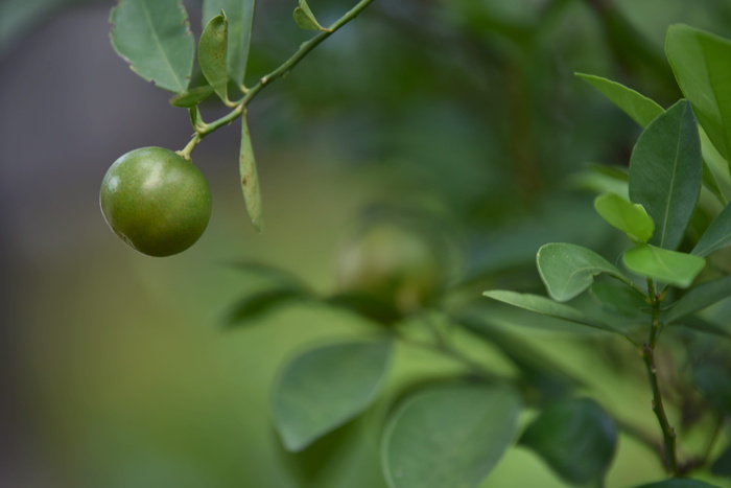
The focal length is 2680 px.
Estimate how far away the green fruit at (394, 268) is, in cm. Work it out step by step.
Edge pixels: (340, 250), (437, 287)
Real size ≈ 3.7 cm
Size in pixels = √((437 − 340)² + (287 − 250)²) = 104 px
Depth = focal length × real size / size in pixels = 2680 × 3.7 / 104 = 95.3 cm
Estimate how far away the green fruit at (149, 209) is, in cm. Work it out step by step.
Edge pixels: (99, 200), (212, 200)
Real size ≈ 3.1 cm
Size in pixels = 212 − 99 = 113 px
Depth = focal length × real size / size in pixels = 2680 × 3.1 / 113 = 73.5 cm
